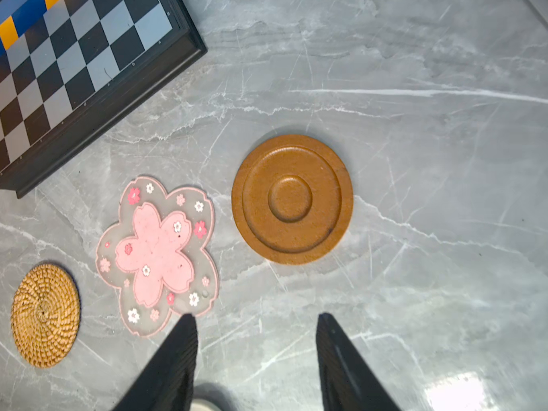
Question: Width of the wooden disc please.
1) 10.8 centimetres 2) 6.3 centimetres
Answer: 1)

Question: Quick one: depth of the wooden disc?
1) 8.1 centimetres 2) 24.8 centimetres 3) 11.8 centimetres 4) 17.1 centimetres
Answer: 2)

